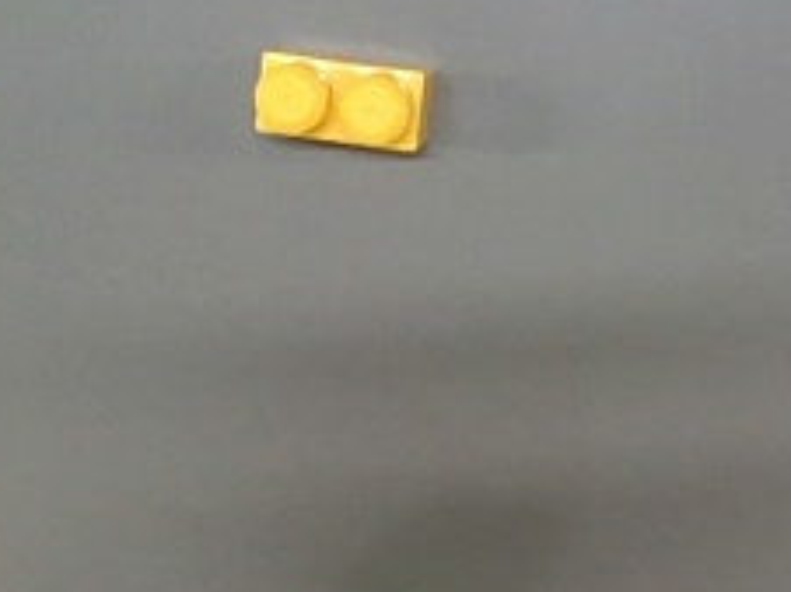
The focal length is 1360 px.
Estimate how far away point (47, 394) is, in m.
0.575
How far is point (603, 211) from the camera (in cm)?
56.3
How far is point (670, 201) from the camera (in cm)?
56.2
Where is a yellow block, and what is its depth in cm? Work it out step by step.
Pixel: (330, 99)
Edges: (256, 90), (426, 113)
Span in the image = √((426 − 256)² + (113 − 90)²) = 172 px
Actual span ≈ 6.5 cm
Distance = focal length × actual span ÷ span in the image = 1360 × 6.5 ÷ 172 = 51.4 cm
